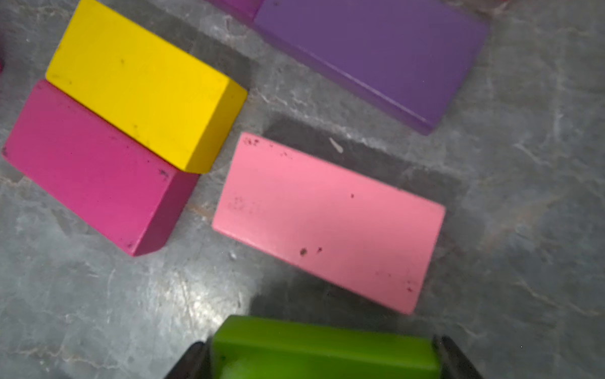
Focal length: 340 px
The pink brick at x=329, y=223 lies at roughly 9.4 cm from the camera.
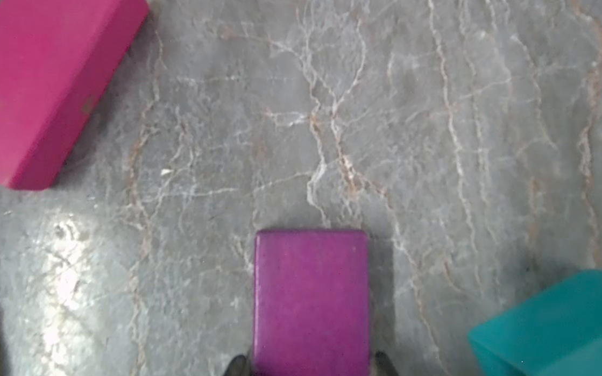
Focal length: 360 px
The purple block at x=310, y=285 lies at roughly 9.0 cm from the camera.
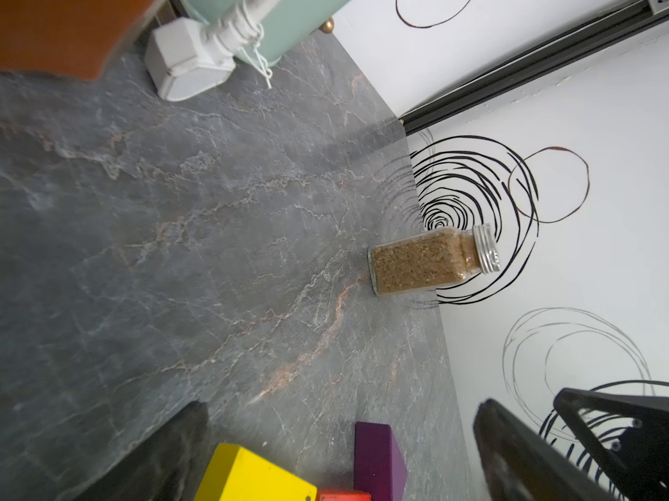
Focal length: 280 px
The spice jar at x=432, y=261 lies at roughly 25.3 cm from the camera.
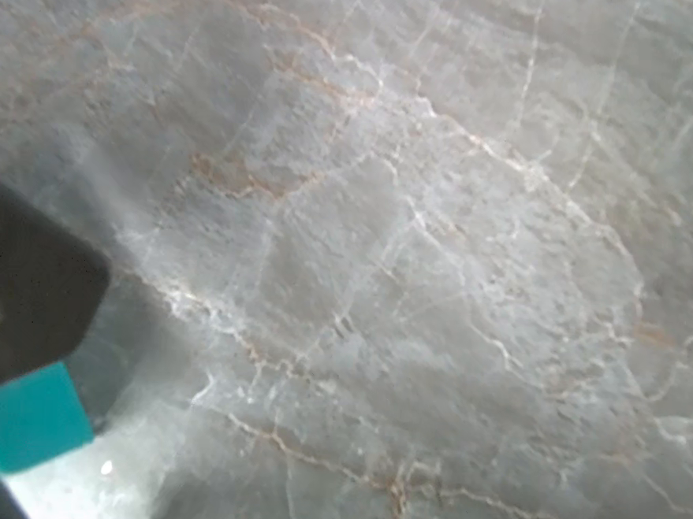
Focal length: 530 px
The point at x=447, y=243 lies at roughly 11.0 cm from the camera.
